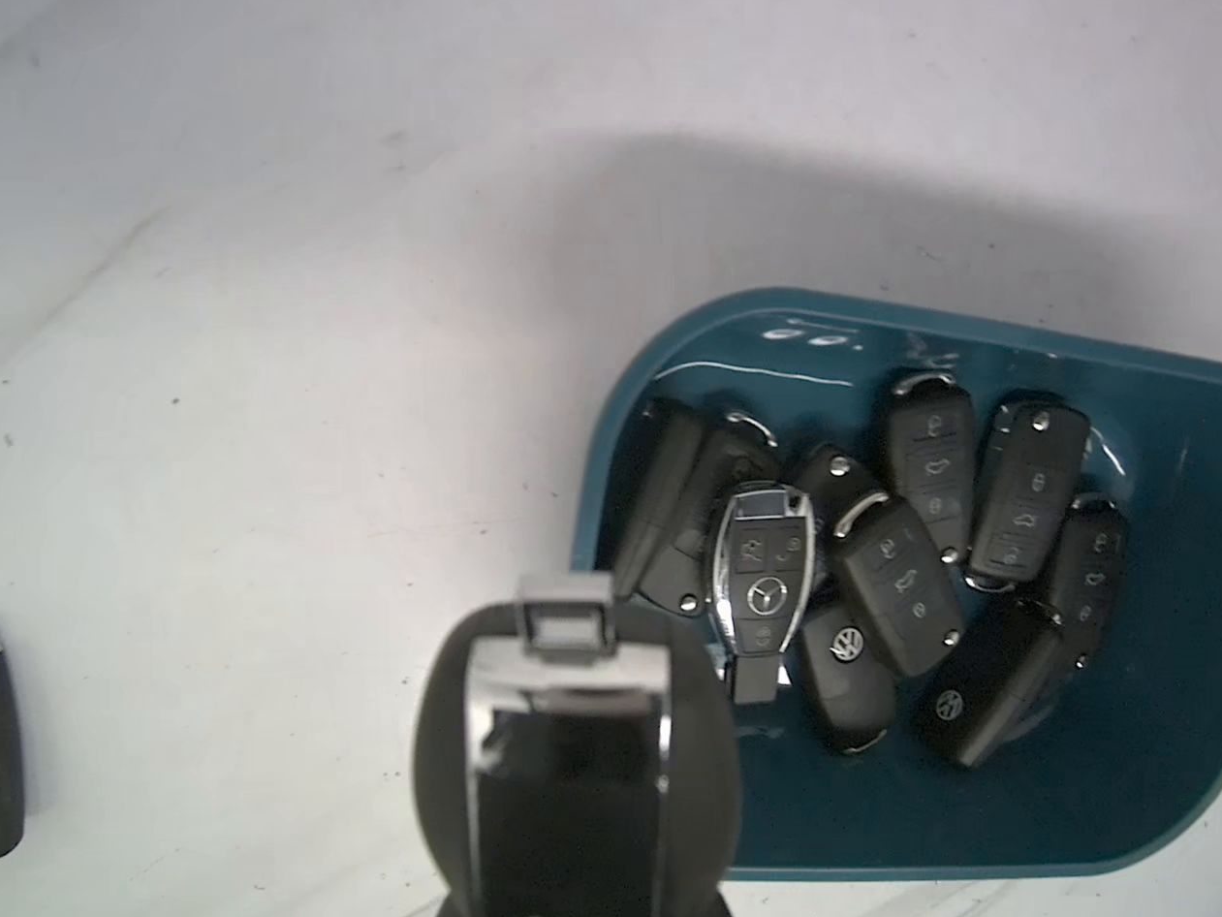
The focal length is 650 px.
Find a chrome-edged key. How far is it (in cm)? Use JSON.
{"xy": [760, 569], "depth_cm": 21.6}
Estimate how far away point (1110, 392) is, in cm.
22.1
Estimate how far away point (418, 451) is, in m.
0.218
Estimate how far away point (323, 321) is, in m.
0.202
